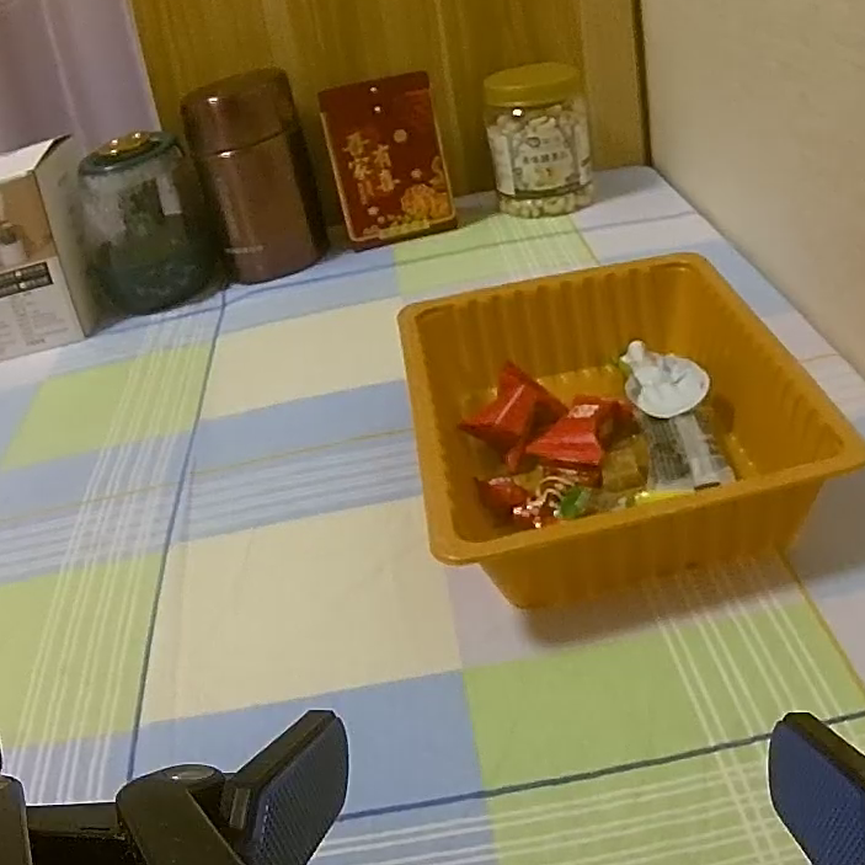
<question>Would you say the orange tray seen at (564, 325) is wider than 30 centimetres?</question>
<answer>nope</answer>
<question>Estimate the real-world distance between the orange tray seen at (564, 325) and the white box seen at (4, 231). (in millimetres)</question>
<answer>546 millimetres</answer>
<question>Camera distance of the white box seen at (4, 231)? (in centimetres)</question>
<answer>72 centimetres</answer>
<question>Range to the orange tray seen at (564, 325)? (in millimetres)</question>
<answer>623 millimetres</answer>
